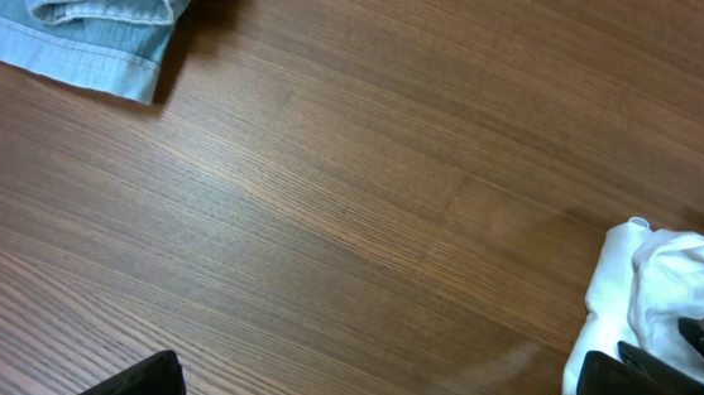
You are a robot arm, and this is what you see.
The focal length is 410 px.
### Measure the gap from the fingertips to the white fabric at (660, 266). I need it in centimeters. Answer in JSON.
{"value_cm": 28}

